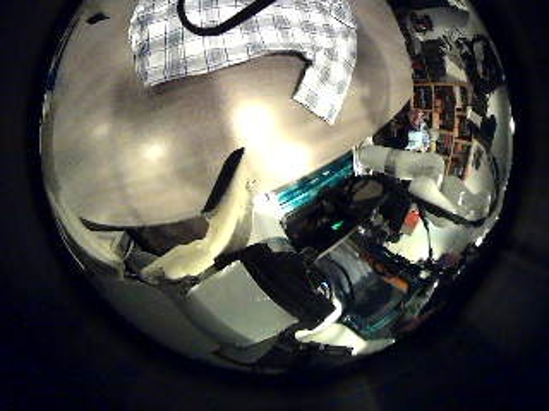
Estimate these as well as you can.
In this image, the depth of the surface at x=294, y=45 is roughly 19.8 cm.
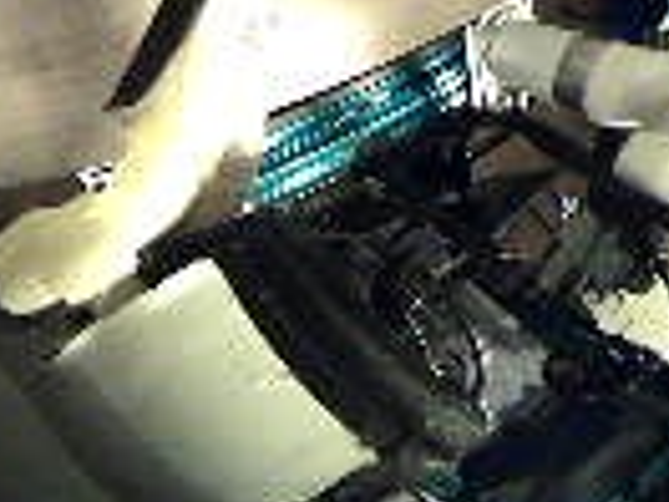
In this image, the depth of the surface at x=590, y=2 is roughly 155.6 cm.
